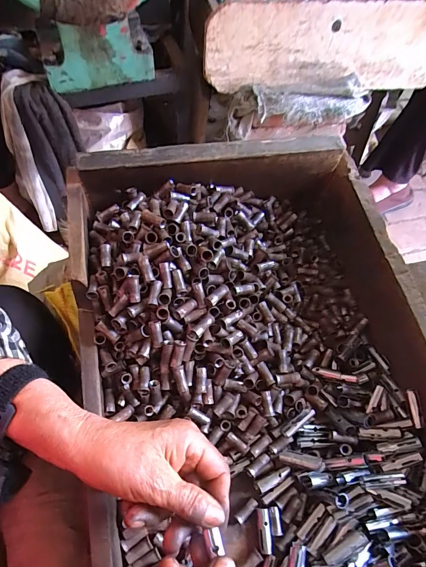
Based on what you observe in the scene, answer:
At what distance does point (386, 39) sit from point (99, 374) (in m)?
0.864

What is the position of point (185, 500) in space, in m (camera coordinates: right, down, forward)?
(-0.019, 0.150, 0.224)

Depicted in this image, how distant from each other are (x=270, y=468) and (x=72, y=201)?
34.1cm

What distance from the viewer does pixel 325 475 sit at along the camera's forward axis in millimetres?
317

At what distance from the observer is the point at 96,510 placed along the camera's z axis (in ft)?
0.856

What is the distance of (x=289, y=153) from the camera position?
0.419 metres

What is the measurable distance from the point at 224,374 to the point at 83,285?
163mm

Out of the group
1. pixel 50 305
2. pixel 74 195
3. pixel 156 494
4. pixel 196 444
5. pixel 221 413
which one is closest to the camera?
pixel 156 494

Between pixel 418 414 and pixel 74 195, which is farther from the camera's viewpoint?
pixel 74 195

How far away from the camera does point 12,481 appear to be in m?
0.251

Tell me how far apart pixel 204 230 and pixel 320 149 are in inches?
6.62

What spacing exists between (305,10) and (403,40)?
9.02 inches

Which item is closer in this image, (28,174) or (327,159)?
(327,159)

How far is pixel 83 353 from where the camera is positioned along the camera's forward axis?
328mm

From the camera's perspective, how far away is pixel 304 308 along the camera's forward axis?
1.384ft

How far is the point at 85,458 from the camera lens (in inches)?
8.71

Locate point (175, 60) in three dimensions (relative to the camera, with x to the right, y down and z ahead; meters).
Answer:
(-0.099, -0.560, 0.964)

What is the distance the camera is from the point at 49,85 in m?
0.708

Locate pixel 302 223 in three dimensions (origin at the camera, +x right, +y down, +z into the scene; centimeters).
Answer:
(11.6, -7.5, 48.2)

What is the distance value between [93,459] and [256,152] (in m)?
0.346

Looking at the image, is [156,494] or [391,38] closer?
[156,494]

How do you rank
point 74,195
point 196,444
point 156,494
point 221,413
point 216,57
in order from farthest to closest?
point 216,57, point 74,195, point 221,413, point 196,444, point 156,494

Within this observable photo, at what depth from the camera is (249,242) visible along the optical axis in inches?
15.93
